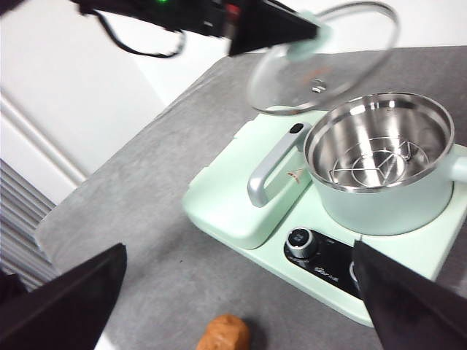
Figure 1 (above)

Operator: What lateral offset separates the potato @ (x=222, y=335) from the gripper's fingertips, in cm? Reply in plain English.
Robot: Around 2.0 cm left.
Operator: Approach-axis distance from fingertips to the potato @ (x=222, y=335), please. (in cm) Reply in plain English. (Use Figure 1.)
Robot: Something like 18.4 cm.
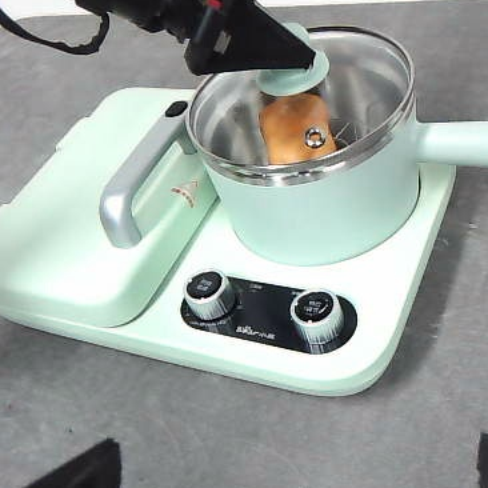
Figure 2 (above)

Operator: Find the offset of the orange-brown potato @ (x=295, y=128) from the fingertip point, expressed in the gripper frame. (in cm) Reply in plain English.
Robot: Go 0.3 cm left, 4.1 cm up and 32.0 cm forward.
